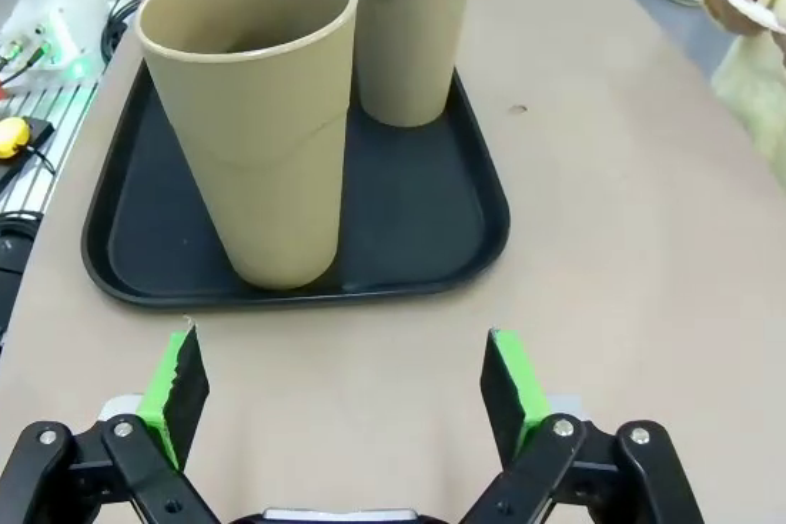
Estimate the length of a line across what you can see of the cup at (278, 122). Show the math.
Actual span ≈ 7.3 cm
Opposite edges: (167, 114), (345, 128)
Apparent span = √((345 - 167)² + (128 - 114)²) = 179 px
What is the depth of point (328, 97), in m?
0.191
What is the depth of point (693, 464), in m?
0.200
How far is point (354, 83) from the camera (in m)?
0.401
